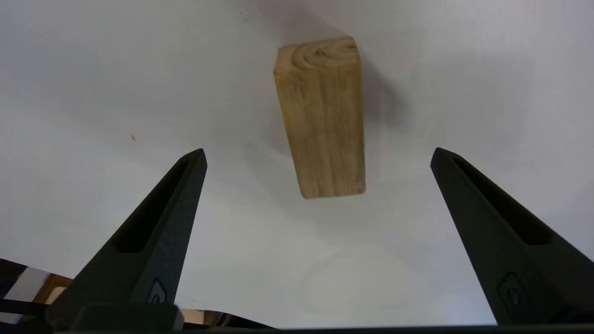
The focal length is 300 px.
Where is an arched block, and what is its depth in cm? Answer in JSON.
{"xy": [320, 120], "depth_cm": 10.9}
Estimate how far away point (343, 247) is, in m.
0.21
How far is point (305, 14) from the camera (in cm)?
11.3
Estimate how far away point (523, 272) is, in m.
0.07
